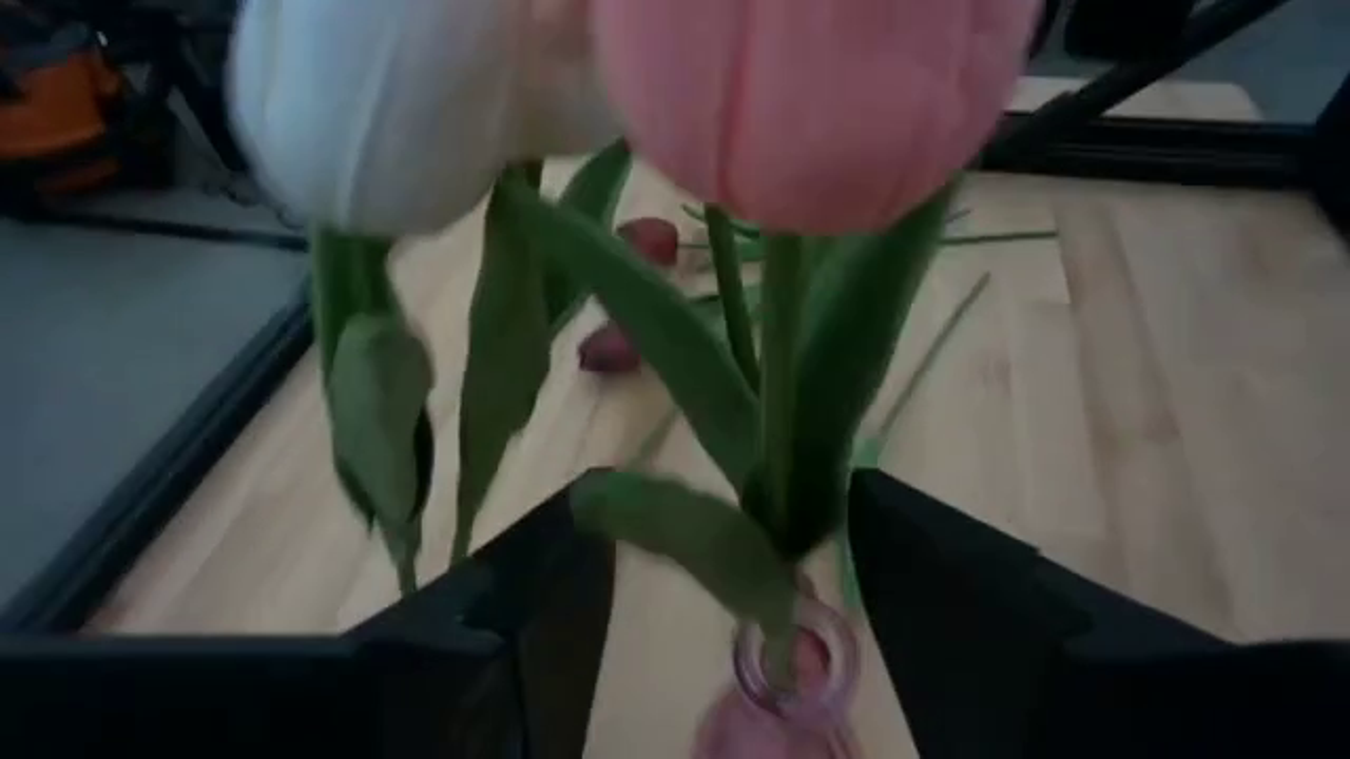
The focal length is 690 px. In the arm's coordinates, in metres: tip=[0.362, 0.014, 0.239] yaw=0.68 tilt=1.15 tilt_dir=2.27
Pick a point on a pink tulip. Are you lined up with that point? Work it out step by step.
Pink tulip: at (813, 104)
Where the gripper would land, going straight down: (742, 504)
Error right in the picture: about 0.006 m
Error up in the picture: about -0.002 m
Picture right, in the arm's axes = (cos(yaw), sin(yaw)) = (cos(0.68), sin(0.68)) = (0.778, 0.629)
Picture up, in the arm's axes = (-sin(yaw), cos(yaw)) = (-0.629, 0.778)
Move = error right * picture right + error up * picture up = 0.006 * (0.778, 0.629) + (-0.002) * (-0.629, 0.778) = (0.006, 0.002) m
New position = tip + move = (0.362, 0.014) + (0.006, 0.002) = (0.368, 0.016) m
Length of the move = sqrt(0.006^2 + 0.002^2) = 0.006 m
Lined up (within 0.02 m)? 0.006 < 0.02, so yes
